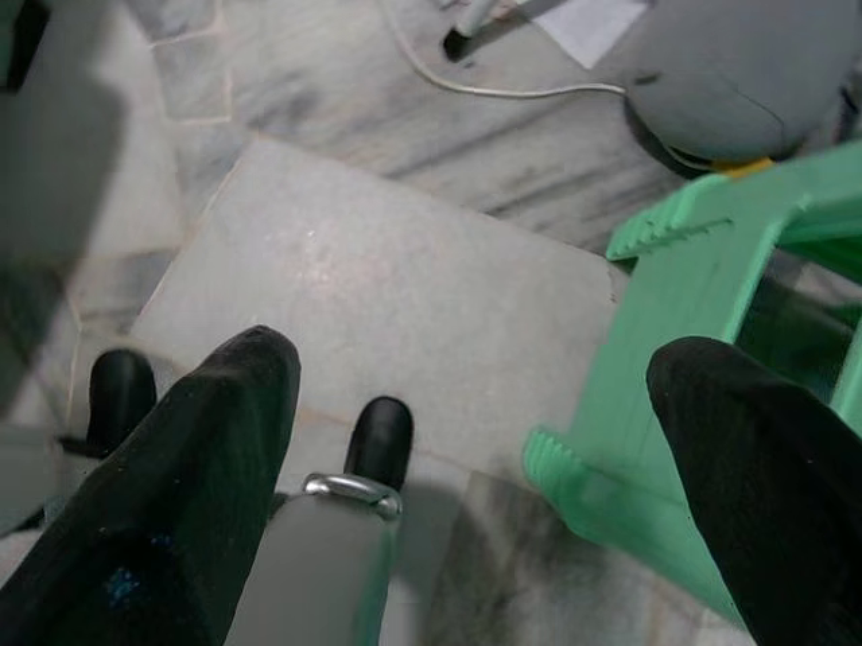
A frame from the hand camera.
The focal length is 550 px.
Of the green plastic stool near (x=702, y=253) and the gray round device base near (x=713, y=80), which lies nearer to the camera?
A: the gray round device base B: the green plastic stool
B
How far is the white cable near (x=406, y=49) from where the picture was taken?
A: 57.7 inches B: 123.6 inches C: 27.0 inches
C
